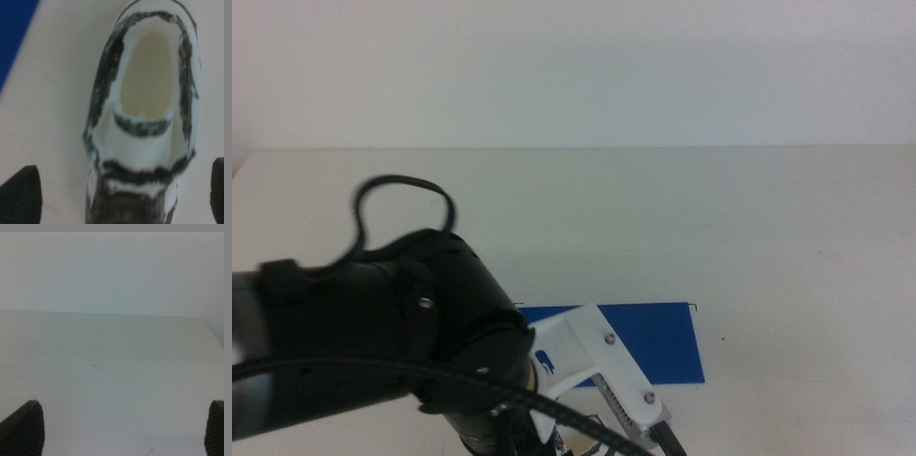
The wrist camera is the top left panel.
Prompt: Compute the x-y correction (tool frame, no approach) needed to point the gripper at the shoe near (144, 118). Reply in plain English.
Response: Move 0.6 centimetres to the right and 2.3 centimetres up to align with the shoe near (144, 118).

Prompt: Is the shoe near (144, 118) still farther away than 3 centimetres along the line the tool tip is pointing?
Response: no

